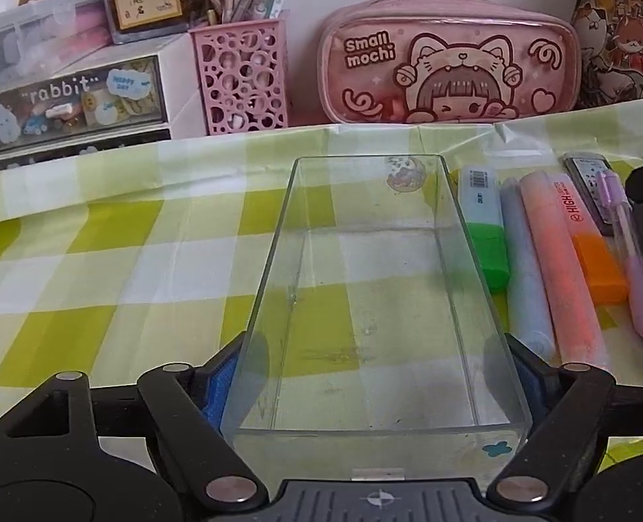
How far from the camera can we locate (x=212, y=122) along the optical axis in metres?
0.394

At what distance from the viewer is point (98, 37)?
34.2cm

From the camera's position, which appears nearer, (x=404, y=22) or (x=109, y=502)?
(x=109, y=502)

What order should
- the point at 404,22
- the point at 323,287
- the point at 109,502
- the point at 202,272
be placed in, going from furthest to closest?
the point at 404,22 > the point at 202,272 > the point at 323,287 > the point at 109,502

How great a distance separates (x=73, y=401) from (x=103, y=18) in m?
0.372

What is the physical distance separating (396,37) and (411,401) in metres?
0.277

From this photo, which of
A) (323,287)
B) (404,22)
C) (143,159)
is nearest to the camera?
(323,287)

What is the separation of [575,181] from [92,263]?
302 mm

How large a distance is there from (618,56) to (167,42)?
359 millimetres

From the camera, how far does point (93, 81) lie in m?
0.281

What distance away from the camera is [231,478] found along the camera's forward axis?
6.6cm

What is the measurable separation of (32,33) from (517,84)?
36.5 centimetres

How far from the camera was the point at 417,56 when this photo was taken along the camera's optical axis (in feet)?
1.127

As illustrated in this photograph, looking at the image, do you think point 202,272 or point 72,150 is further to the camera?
point 72,150

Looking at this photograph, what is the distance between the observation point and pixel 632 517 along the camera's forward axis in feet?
0.157

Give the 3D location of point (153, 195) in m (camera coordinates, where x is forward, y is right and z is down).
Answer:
(0.315, -0.113, -0.042)

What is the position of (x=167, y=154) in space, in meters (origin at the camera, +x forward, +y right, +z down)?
(0.297, -0.098, -0.066)

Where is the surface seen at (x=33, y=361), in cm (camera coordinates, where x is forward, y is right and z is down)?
(19.7, -13.4, 4.7)

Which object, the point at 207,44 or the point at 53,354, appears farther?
the point at 207,44

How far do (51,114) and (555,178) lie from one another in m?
0.326

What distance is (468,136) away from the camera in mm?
337

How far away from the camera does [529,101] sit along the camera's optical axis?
1.204 ft

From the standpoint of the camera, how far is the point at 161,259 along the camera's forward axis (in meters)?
0.260
